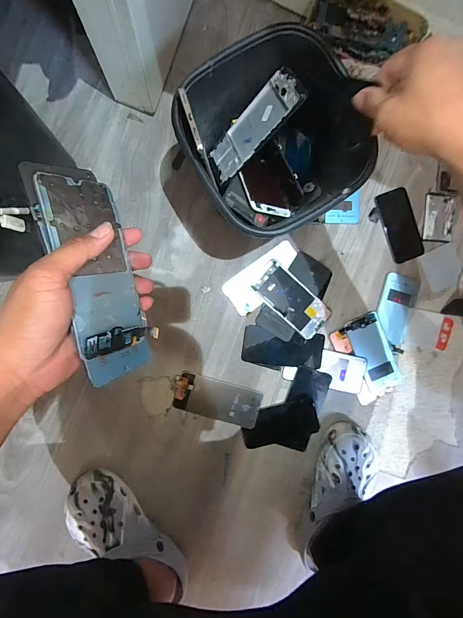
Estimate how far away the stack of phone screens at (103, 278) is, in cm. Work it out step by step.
Edges: (52, 166), (122, 376)
Actual size ~ 19.5 cm
Apparent size = sqrt((122 - 52)**2 + (376 - 166)**2) = 221 px
Focal length ~ 300 px
Depth = focal length * actual size / apparent size = 300 * 19.5 / 221 = 26.5 cm
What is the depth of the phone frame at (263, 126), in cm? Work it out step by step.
Edges: (296, 79), (218, 171)
Actual size ~ 16.7 cm
Apparent size = sqrt((296 - 218)**2 + (171 - 79)**2) = 121 px
Depth = focal length * actual size / apparent size = 300 * 16.7 / 121 = 41.4 cm
